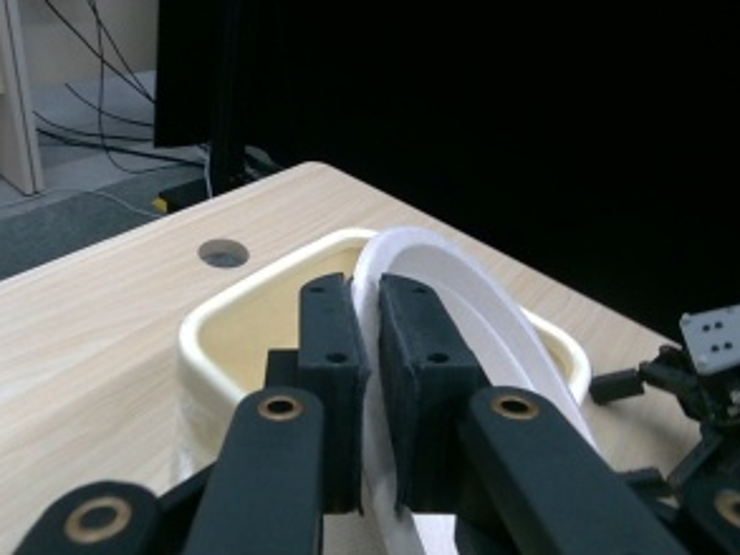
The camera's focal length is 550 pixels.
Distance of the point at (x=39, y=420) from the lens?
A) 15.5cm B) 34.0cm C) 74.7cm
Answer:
B
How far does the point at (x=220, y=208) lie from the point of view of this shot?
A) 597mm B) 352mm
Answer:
A
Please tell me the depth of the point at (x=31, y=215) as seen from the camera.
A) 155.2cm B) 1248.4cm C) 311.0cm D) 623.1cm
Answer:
A
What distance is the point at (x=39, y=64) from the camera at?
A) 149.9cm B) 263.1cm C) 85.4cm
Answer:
A
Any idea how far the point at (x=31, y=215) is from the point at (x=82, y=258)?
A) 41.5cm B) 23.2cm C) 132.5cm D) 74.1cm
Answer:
C
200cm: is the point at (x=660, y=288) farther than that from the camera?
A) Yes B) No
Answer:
B
